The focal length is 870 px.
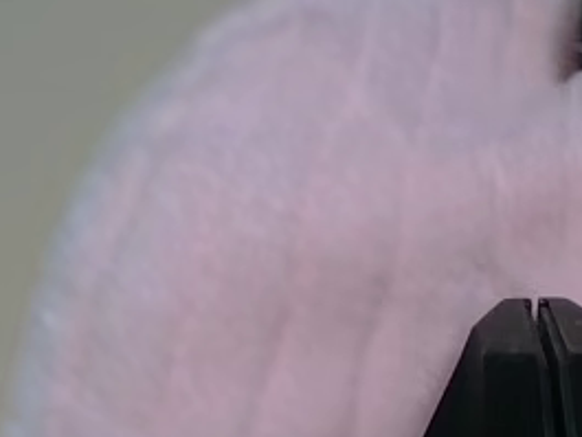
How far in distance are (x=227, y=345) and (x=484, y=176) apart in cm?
4.4

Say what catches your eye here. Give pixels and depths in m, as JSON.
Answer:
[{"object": "pink terry", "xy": [299, 339], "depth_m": 0.117}]

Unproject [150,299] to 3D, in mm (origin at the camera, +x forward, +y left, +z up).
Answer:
(121, 18, -11)

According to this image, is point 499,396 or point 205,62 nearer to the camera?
point 499,396

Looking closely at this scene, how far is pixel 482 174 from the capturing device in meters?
0.126

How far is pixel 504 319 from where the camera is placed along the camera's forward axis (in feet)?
0.358

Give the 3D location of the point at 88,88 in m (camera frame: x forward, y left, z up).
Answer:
(0.278, 0.059, 0.039)

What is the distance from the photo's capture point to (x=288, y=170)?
0.417ft

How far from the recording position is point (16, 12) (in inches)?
12.48

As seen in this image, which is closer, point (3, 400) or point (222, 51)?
point (222, 51)

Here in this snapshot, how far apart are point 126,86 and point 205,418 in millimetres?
177

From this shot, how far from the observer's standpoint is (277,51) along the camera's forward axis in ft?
0.475

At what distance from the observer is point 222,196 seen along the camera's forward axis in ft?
0.410

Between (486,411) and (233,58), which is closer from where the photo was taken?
(486,411)

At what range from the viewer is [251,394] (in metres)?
0.115

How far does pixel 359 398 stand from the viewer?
0.368 feet
